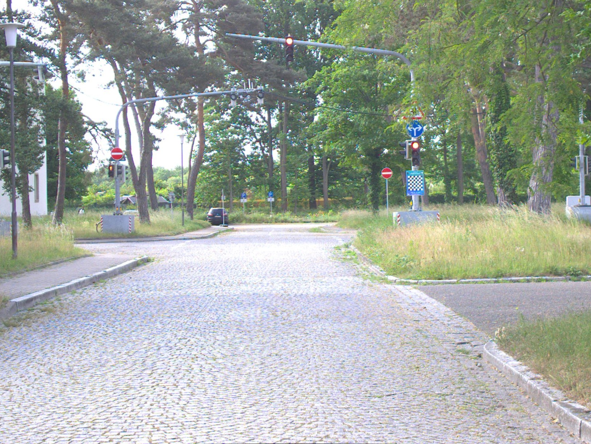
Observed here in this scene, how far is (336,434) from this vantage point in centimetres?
836

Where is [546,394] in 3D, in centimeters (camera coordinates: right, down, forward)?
(198, 135, 998)

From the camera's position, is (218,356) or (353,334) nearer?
(218,356)

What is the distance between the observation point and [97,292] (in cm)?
2314

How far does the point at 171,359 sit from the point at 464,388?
125 inches

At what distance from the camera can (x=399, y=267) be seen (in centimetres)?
2649

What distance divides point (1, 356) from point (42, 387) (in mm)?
2879

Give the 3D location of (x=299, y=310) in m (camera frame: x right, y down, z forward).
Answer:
(0.06, 1.23, 17.67)

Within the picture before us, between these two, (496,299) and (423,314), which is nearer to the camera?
(423,314)

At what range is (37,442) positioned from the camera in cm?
824

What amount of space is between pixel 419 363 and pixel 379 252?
68.5ft

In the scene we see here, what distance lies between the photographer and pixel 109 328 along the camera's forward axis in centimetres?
1586

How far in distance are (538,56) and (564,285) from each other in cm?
887

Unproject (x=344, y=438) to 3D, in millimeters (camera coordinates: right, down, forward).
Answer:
(321, 1397, 8236)

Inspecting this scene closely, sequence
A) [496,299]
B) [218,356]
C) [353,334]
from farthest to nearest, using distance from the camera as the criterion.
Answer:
[496,299] > [353,334] > [218,356]

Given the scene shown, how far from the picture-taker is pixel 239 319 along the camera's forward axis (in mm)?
16307

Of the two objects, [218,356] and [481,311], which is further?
[481,311]

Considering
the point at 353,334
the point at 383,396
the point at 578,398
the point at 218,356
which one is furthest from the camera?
the point at 353,334

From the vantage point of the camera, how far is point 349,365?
11916 millimetres

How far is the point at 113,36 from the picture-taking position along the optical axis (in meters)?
61.7

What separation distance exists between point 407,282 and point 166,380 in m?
14.2

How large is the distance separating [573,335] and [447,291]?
395 inches

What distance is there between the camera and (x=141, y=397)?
995 centimetres
